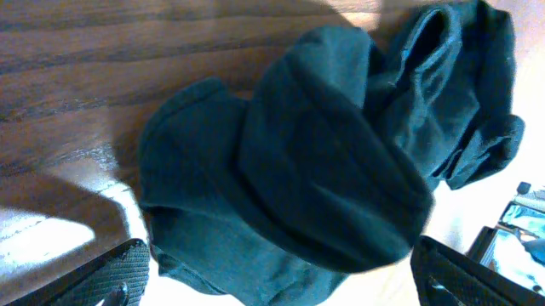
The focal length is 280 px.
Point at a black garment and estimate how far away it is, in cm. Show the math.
Position in the image: (292, 174)
Edge pixels: (290, 49), (389, 263)
Apparent size = √((389 − 290)² + (263 − 49)²) = 236 px
Actual size ≈ 7.3 cm
Distance = focal length × actual size / apparent size = 280 × 7.3 / 236 = 8.7 cm
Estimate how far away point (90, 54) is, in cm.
8.3
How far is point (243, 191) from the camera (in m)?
0.086
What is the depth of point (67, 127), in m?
0.083
